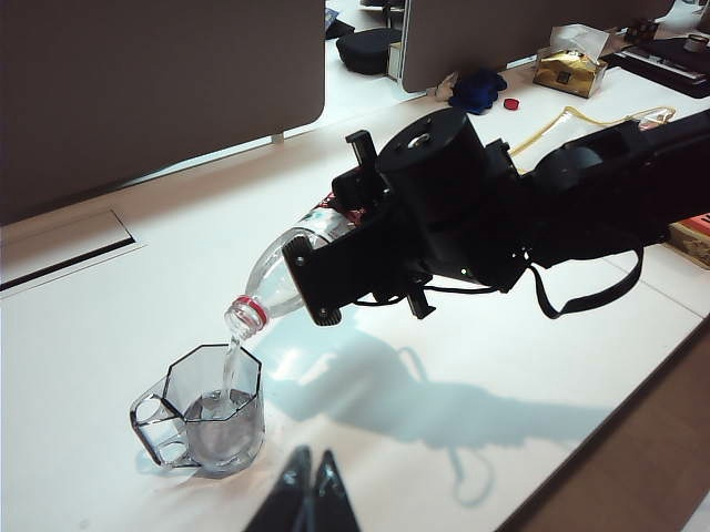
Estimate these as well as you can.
Depth of the point at 574,114 from the viewer?
a: 941.6 cm b: 225.0 cm c: 110.0 cm d: 460.3 cm
c
Need depth of the point at 589,42 from the camera.
a: 59.3 cm b: 226.2 cm c: 115.8 cm d: 441.7 cm
c
Given 100 cm, is the point at 2,317 nearer the camera than that?
a: Yes b: No
a
How far are the point at 2,317 and the point at 46,401 from each other?
a: 9.1 cm b: 14.9 cm c: 24.6 cm
b
What's the z-distance of the point at 426,359 from the camera?
a: 38.8 cm b: 26.1 cm c: 57.7 cm
c
